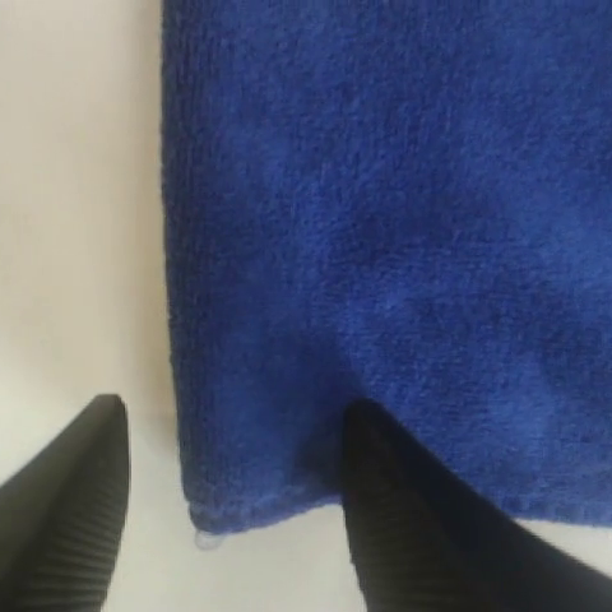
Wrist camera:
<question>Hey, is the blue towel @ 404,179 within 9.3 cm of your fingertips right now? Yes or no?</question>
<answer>yes</answer>
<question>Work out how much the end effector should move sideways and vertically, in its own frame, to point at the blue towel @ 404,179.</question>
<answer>right: 3.1 cm, then up: 5.0 cm</answer>
